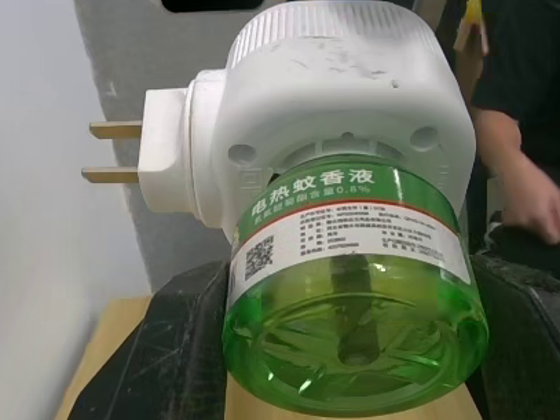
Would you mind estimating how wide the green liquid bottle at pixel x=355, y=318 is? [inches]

1.4 in

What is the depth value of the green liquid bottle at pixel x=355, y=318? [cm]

It's 7.4 cm away.

